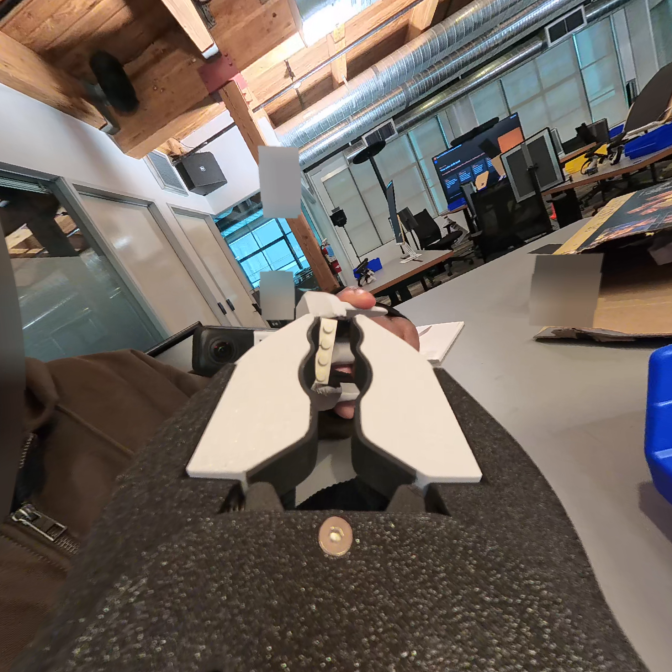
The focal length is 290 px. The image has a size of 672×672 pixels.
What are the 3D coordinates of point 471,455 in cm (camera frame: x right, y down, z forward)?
(3.2, 2.8, 6.8)

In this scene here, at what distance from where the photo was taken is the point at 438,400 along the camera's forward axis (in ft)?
0.272

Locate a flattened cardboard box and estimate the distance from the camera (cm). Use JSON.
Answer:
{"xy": [641, 290], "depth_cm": 34.8}

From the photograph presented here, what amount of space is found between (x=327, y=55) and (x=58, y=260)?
4194 millimetres

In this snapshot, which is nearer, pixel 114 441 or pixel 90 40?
pixel 114 441

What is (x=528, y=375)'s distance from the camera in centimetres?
31.2

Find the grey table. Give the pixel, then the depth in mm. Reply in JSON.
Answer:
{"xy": [512, 364], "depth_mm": 342}

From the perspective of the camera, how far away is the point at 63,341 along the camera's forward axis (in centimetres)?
181.6

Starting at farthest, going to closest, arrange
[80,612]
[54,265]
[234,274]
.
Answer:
[234,274], [54,265], [80,612]

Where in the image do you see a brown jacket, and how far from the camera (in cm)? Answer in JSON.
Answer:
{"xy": [87, 420], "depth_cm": 28.4}

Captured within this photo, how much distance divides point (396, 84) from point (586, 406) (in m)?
5.389

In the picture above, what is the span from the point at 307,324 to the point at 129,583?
0.087m

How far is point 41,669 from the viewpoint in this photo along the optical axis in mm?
39

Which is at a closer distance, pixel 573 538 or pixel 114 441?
pixel 573 538

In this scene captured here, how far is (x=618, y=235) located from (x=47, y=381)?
0.634m

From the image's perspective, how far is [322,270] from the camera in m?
3.121

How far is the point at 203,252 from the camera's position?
3.658 m

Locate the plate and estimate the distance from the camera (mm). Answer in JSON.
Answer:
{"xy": [324, 349], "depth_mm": 136}

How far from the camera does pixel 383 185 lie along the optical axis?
10.843ft

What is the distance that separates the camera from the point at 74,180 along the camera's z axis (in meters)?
2.153

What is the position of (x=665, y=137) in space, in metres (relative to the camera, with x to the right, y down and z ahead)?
(1.922, -1.159, 1.668)
